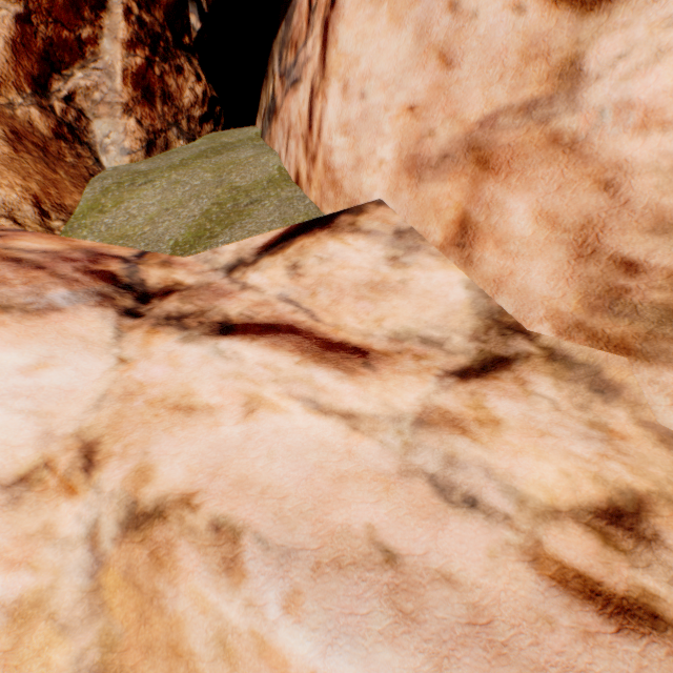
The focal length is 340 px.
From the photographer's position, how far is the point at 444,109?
3.78 meters

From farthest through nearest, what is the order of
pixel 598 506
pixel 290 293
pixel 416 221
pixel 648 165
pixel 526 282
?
pixel 416 221
pixel 290 293
pixel 526 282
pixel 648 165
pixel 598 506

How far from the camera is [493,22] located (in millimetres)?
3258

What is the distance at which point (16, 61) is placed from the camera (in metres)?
6.91

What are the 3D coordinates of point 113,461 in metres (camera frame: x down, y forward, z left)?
(0.89, 2.40, 1.59)

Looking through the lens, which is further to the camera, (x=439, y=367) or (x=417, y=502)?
(x=439, y=367)

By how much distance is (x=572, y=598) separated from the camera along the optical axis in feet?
5.52

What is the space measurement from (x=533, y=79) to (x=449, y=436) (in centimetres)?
323

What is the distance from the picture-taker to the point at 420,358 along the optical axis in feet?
10.6

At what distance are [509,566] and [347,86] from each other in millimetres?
6017

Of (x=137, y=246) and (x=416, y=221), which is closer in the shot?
(x=416, y=221)

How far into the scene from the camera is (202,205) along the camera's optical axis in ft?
22.9

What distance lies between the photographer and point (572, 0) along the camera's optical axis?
2779 mm

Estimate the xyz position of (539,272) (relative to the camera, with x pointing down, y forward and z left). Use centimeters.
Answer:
(-59, 313, -190)

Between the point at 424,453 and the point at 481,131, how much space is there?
3.24m

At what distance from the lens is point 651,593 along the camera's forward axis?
5.57 ft

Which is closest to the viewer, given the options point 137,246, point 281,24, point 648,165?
point 648,165

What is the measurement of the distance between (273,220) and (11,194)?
15.9ft

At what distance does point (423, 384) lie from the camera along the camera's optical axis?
298cm

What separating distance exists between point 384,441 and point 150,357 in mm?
2308

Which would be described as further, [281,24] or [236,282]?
[281,24]

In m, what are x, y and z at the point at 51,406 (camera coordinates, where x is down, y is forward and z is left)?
(0.57, 2.74, 2.32)

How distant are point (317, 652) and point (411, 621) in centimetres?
53
